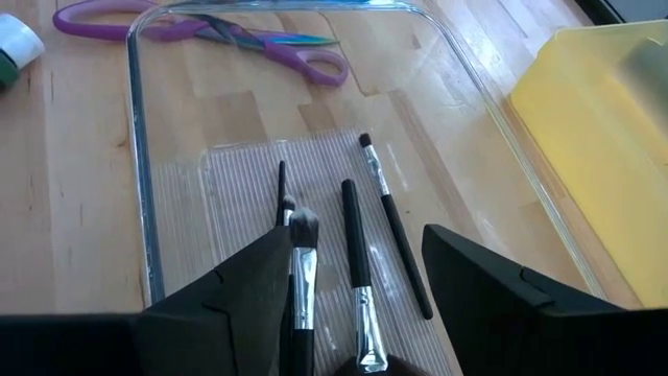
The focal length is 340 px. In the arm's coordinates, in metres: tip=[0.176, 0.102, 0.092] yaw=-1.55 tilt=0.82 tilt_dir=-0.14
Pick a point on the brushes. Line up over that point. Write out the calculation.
Brushes: pixel (355, 251)
Spot straight below the gripper: (320, 293)
Gap right in the picture ≈ 0.022 m
Gap up in the picture ≈ 0.026 m
Picture right, in the arm's axes = (cos(yaw), sin(yaw)) = (cos(-1.55), sin(-1.55)) = (0.021, -1.000)
Picture up, in the arm's axes = (-sin(yaw), cos(yaw)) = (1.000, 0.021)
Move = gap right × picture right + gap up × picture up = 0.022 × (0.021, -1.000) + 0.026 × (1.000, 0.021) = (0.026, -0.021) m
Target = tip + move = (0.176, 0.102) + (0.026, -0.021) = (0.202, 0.081) m
Distance to move = √(0.026² + (-0.021)²) = 0.033 m
Lined up before moving (within 0.02 m)? 0.033 ≥ 0.02, so no
